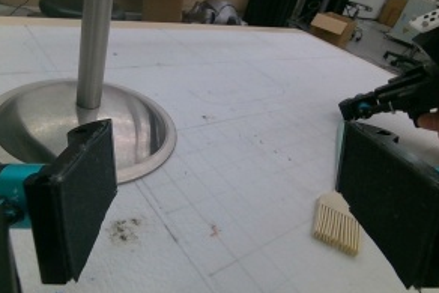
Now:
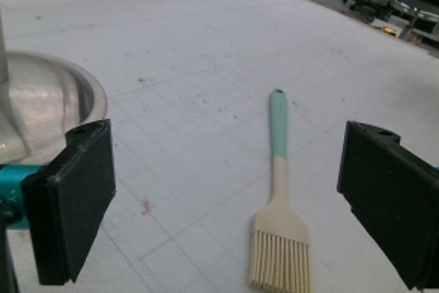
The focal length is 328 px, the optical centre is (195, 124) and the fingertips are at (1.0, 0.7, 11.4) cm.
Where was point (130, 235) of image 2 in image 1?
[201, 252]
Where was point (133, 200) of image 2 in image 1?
[202, 223]
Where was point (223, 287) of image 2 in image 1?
out of view
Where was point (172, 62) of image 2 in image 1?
[230, 103]
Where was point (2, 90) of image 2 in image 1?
[92, 115]
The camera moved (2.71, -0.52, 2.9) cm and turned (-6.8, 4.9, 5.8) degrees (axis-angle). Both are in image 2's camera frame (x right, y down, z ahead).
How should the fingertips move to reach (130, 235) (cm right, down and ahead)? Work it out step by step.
Same point in image 1: (201, 252)
Lens distortion: small
Corrected for the turn = (201, 252) rotated by (6.8, -4.9, -5.8) degrees = (184, 209)
Parallax in x = 184 - 130 = 54 px
Pixels from centre = 184 - 195 = -11 px
Depth = (focal length * move right - pixels from centre * move ahead) / parallax = (328 * 2.71 - (-11) * 2.9) / 54 = (888.88 - (-31.9)) / 54 = 920.78 / 54 = 17.1 cm
Right of the camera = (x - centre x) * depth / focal length = (130 - 195) * 17.1 / 328 = -3.4 cm
Down from the camera = (y - centre y) * depth / focal length = (235 - 124) * 17.1 / 328 = 5.8 cm
Offset = (right, down, depth) - fingertips = (-3.4, 5.8, 17.1) - (1.0, 0.7, 11.4) = (-4.4, 5.1, 5.7) cm
Between the fingers? no
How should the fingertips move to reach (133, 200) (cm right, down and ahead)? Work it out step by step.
Same point in image 1: (202, 223)
Lens distortion: small
Corrected for the turn = (202, 223) rotated by (6.8, -4.9, -5.8) degrees = (182, 182)
Parallax in x = 182 - 133 = 49 px
Pixels from centre = 182 - 195 = -13 px
Depth = (focal length * move right - pixels from centre * move ahead) / parallax = (328 * 2.71 - (-13) * 2.9) / 49 = (888.88 - (-37.7)) / 49 = 926.58 / 49 = 18.9 cm
Right of the camera = (x - centre x) * depth / focal length = (133 - 195) * 18.9 / 328 = -3.6 cm
Down from the camera = (y - centre y) * depth / focal length = (200 - 124) * 18.9 / 328 = 4.4 cm
Offset = (right, down, depth) - fingertips = (-3.6, 4.4, 18.9) - (1.0, 0.7, 11.4) = (-4.6, 3.7, 7.5) cm
Between the fingers? no
